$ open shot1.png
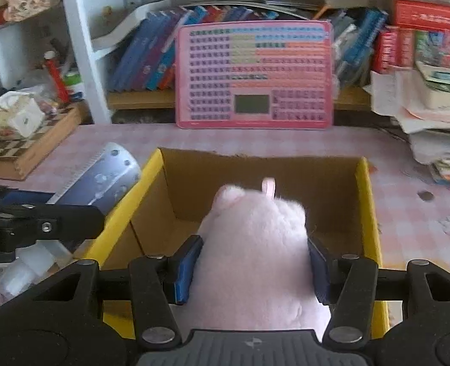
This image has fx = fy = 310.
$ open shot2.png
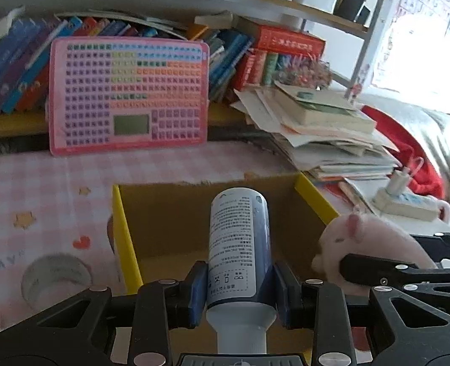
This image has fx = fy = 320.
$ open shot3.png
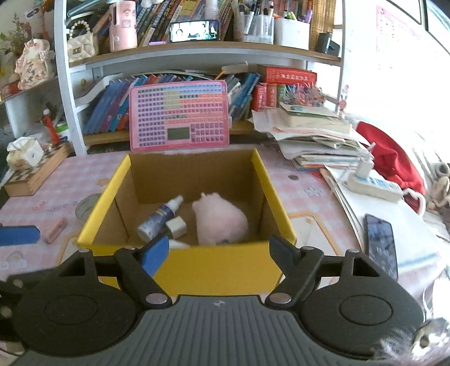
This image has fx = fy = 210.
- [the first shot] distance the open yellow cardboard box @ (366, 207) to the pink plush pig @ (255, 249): 19.5 centimeters
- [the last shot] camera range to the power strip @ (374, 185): 41.6 centimeters
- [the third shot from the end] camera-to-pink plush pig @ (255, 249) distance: 11.3 centimeters
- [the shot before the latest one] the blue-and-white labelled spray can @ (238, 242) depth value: 14.0 centimeters
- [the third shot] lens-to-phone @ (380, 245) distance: 29.3 centimeters
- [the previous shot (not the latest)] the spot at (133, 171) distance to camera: 53.7 centimeters
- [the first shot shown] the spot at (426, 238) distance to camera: 35.6 centimeters
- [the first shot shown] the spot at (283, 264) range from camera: 11.1 centimeters
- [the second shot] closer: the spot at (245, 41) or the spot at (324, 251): the spot at (324, 251)
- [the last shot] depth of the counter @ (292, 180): 50.5 centimeters
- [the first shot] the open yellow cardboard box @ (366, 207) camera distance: 26.9 centimeters
